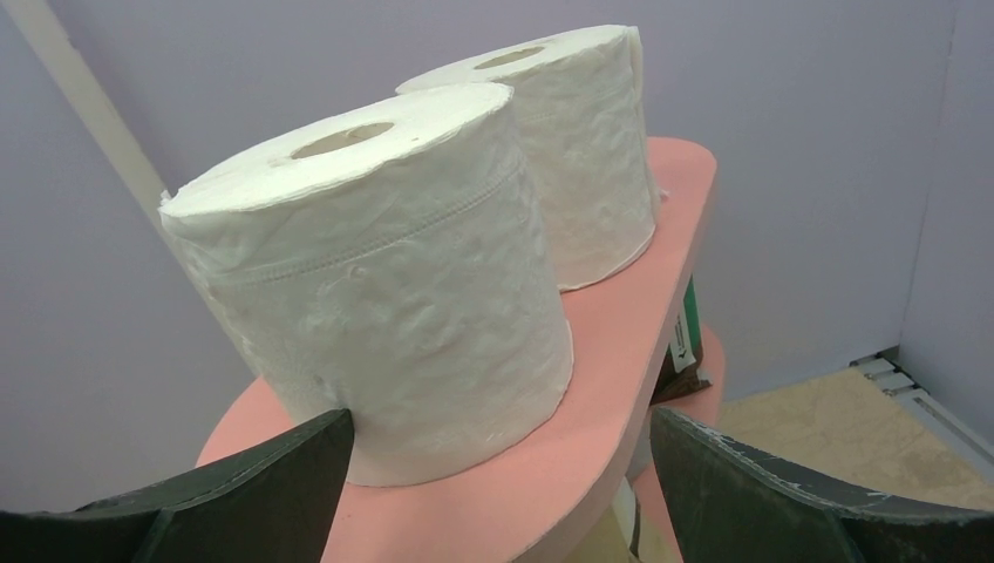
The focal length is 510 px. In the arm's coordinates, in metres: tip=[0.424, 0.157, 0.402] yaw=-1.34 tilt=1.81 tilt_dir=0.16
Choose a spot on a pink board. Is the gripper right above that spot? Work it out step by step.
Pink board: pixel (516, 509)
Spot straight below the gripper: (498, 413)
Offset right in the image ≈ -0.001 m
Offset up in the image ≈ -0.013 m
Image right, in the arm's axes = (cos(yaw), sin(yaw)) = (cos(-1.34), sin(-1.34)) = (0.229, -0.973)
Image up, in the arm's axes = (-sin(yaw), cos(yaw)) = (0.973, 0.229)
Move = offset right × image right + offset up × image up = -0.001 × (0.229, -0.973) + (-0.013) × (0.973, 0.229) = (-0.013, -0.002) m
Target = tip + move = (0.424, 0.157) + (-0.013, -0.002) = (0.411, 0.155) m
Length of the move = √((-0.013)² + (-0.002)²) = 0.013 m
Lined up (within 0.02 m)? 0.013 < 0.02, so yes
